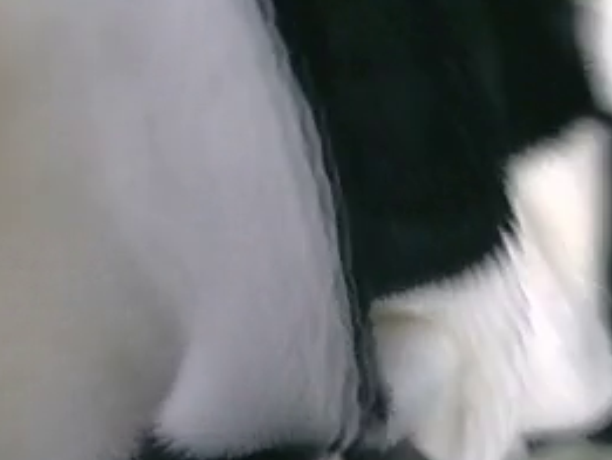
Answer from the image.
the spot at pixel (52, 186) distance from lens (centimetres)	13.9
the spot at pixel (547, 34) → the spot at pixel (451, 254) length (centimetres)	3.6
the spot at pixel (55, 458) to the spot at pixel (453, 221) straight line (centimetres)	6.9
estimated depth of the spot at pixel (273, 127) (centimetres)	13.1
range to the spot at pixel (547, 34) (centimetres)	13.5
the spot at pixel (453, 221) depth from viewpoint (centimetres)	13.2
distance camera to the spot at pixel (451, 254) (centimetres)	13.2
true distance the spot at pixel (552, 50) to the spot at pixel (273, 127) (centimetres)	4.3
